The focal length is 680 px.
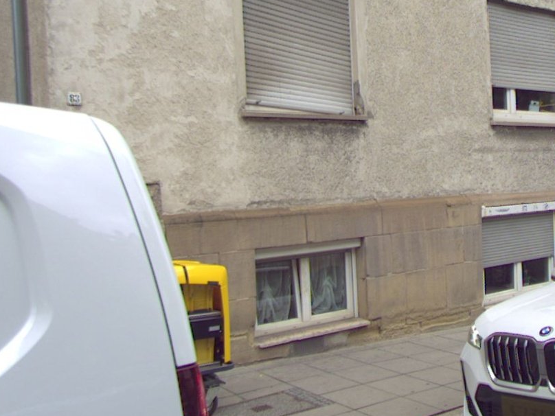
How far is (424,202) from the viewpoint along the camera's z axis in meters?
8.21

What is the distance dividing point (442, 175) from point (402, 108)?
103 cm

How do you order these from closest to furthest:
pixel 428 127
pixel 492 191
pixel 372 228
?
pixel 372 228 → pixel 428 127 → pixel 492 191

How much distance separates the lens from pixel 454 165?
8.62 m

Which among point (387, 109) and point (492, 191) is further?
point (492, 191)

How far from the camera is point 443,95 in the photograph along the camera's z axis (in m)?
8.49

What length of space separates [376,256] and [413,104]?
1890 millimetres

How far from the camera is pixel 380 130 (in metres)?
7.97

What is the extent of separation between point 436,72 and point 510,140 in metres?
1.66

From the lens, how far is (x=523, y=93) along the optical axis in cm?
1131

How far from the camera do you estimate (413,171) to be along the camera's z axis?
8241 millimetres

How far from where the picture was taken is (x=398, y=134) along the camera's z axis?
26.6 feet

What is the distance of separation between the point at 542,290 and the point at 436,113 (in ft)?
13.7

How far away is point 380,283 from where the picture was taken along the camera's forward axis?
7.80 meters

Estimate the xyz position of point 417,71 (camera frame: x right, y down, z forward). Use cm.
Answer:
(178, -162, 825)

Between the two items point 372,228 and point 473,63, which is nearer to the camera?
point 372,228

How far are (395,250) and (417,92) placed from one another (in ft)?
6.33

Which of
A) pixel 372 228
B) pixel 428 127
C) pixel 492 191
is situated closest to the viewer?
pixel 372 228

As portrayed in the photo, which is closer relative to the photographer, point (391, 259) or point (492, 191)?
point (391, 259)

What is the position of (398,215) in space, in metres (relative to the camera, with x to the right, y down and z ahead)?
(1.49, 0.10, 8.00)

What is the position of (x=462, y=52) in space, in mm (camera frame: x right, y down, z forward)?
(2469, -1960, 8692)

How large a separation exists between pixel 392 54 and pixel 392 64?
122mm

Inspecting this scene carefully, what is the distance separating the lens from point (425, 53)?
835cm
